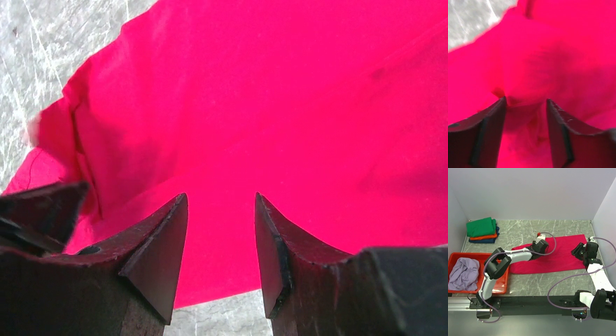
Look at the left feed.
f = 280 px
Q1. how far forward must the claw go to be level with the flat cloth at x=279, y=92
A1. 0.125 meters forward.

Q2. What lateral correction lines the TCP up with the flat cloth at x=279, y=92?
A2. That's 0.048 meters to the right.

